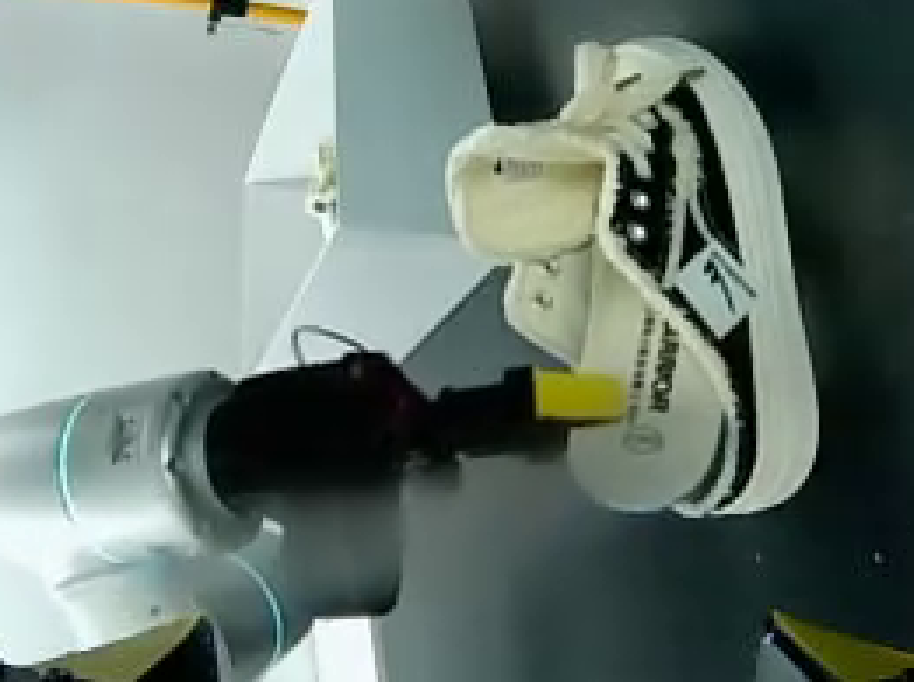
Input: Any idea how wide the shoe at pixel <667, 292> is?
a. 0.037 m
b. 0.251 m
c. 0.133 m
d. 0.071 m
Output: c
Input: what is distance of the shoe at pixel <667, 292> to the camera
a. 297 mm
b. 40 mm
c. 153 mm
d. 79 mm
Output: a
